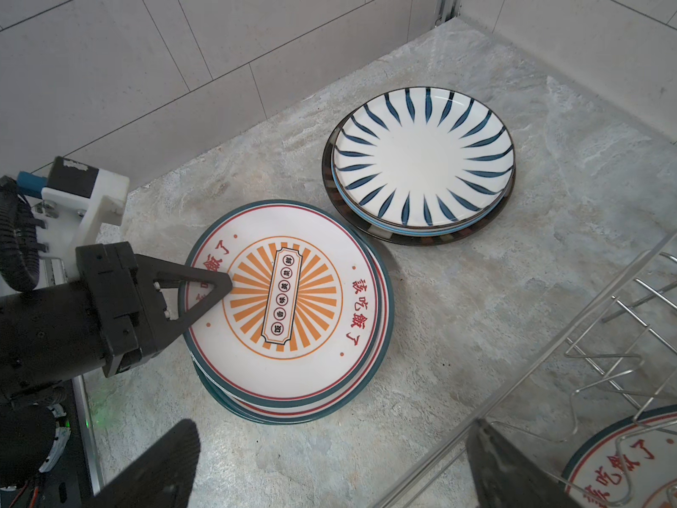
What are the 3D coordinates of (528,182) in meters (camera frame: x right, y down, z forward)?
(0.229, -0.079, 0.359)

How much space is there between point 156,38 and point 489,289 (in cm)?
48.6

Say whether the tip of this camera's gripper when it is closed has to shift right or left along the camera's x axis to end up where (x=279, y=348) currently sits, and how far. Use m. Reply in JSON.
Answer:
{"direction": "left", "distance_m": 0.054}

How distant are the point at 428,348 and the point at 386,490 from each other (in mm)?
121

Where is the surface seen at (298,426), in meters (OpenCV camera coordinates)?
(-0.038, 0.152, 0.259)

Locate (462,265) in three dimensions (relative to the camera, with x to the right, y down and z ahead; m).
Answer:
(0.135, 0.013, 0.319)

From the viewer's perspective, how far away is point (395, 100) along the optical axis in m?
0.39

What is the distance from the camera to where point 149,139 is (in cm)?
43.2

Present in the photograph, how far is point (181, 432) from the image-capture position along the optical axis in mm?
80

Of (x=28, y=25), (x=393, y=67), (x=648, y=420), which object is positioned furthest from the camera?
(x=393, y=67)

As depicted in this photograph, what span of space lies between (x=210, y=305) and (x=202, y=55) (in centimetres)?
34.4

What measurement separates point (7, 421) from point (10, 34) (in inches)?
14.06

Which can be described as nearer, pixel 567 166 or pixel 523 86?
pixel 567 166

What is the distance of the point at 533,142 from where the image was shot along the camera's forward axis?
15.13 inches

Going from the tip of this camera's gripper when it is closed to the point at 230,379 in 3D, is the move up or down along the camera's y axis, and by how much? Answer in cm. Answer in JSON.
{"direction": "down", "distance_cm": 4.9}

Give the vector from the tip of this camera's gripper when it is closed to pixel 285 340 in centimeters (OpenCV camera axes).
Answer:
(-4.8, 2.3, 17.6)

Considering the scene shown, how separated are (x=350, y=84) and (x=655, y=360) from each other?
1.582ft

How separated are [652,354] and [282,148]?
46.5 cm

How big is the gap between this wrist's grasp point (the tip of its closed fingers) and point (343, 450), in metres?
0.19

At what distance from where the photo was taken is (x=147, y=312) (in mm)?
199

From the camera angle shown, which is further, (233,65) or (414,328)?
(233,65)

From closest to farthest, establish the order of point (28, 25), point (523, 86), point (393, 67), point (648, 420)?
point (648, 420), point (28, 25), point (523, 86), point (393, 67)

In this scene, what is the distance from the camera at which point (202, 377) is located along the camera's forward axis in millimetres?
260

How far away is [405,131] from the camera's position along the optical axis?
0.38 m

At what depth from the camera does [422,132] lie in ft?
1.22

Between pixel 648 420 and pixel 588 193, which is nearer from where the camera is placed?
pixel 648 420

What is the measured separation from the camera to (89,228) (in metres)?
0.21
